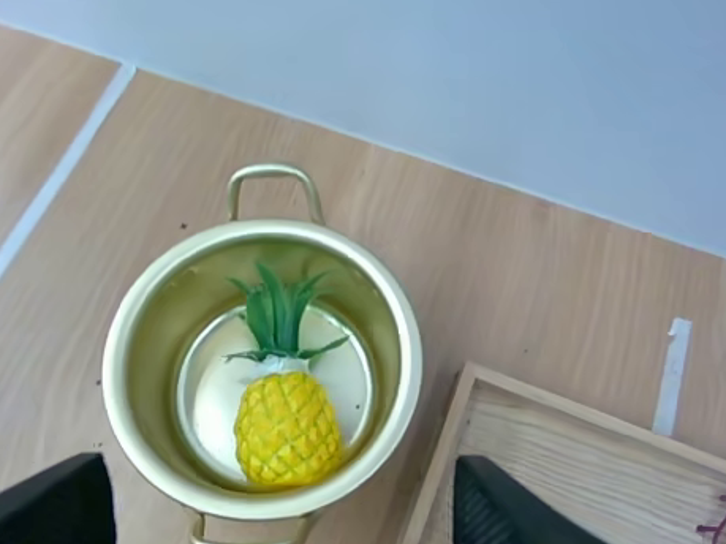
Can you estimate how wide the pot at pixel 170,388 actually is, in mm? 166 millimeters
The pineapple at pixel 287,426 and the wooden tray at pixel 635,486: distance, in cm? 20.8 centimeters
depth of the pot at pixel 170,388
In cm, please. 37.2 centimeters
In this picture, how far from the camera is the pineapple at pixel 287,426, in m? 0.318 meters
